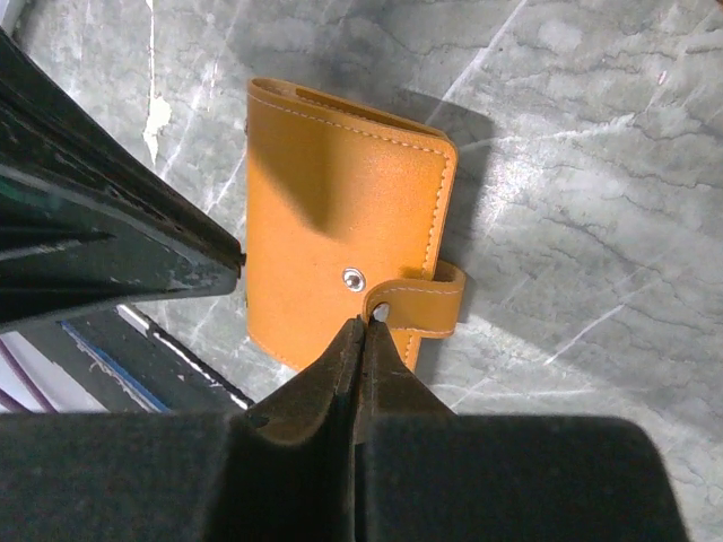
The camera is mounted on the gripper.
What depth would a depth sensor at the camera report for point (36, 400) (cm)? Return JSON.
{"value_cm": 46.1}

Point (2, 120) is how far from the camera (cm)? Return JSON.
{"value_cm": 9.3}

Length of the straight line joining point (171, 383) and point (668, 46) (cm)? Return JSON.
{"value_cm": 30.1}

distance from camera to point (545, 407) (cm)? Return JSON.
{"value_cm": 15.8}

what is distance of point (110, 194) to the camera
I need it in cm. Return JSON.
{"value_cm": 10.8}

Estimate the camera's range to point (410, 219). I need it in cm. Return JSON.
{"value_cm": 14.2}

